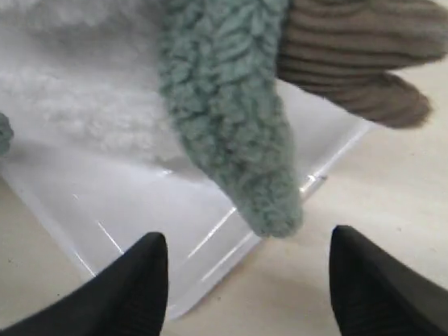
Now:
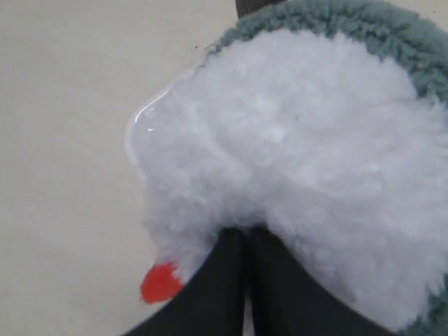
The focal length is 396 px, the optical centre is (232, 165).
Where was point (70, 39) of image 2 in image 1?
out of view
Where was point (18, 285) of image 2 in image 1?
out of view
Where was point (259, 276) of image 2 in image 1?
on the gripper
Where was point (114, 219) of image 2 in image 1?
out of view
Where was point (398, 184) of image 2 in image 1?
out of view
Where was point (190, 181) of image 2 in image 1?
out of view
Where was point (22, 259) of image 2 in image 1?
out of view
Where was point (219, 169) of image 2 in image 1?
out of view
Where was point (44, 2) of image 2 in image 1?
out of view
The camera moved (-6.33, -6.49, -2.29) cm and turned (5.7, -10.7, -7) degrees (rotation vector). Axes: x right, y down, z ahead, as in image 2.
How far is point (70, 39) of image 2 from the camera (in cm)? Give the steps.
Same point in image 1: out of view, so can't triangulate
Depth ≈ 36.7 cm
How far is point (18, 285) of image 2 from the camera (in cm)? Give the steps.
Same point in image 1: out of view, so can't triangulate
Depth ≈ 31.4 cm
